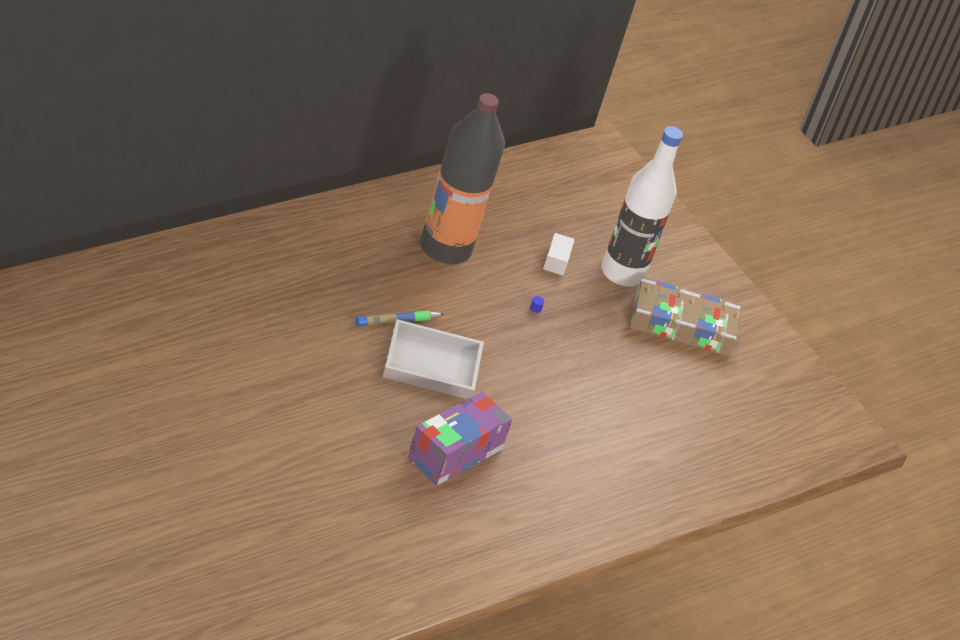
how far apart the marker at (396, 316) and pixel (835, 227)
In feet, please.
5.6 feet
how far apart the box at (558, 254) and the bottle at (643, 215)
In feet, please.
0.5 feet
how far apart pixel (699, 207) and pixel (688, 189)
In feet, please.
0.2 feet
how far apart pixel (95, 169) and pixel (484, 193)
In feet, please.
2.0 feet
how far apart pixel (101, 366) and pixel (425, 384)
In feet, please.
1.6 feet
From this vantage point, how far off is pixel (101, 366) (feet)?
12.2 feet
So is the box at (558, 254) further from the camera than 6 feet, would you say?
yep
